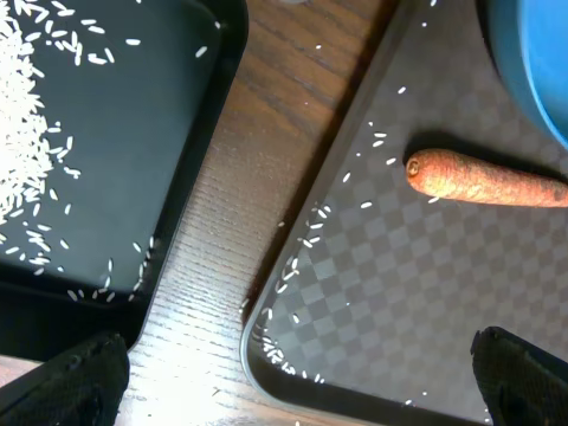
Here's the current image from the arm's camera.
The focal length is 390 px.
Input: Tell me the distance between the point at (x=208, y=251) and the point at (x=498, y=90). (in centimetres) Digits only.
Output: 19.3
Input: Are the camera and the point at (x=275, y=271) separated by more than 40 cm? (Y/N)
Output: N
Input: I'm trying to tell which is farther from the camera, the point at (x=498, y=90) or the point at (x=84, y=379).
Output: point at (x=498, y=90)
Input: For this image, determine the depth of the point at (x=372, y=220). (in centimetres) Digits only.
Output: 22.9
